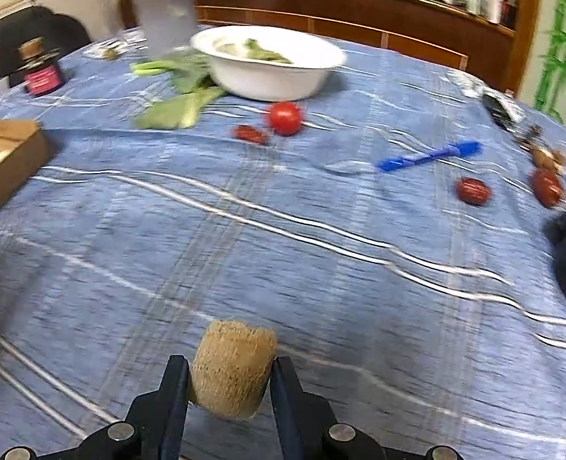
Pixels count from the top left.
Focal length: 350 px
I'm trying to figure out if the spot at pixel column 418, row 260 or the spot at pixel column 213, row 101 is closer to the camera. Which?

the spot at pixel column 418, row 260

Distance of the spot at pixel column 155, row 443 from the lens?

6.7 centimeters

The spot at pixel column 428, row 448 or the spot at pixel column 161, row 109: which one is farther away from the camera?

the spot at pixel column 161, row 109

What's the range from the camera to the spot at pixel column 188, row 350?

15.9 centimeters

In this picture, how far from the camera is the spot at pixel column 180, row 82?

35.8 centimeters

Estimate the distance that separates the spot at pixel column 155, row 443 and the spot at pixel column 213, row 101.

32.7 centimeters

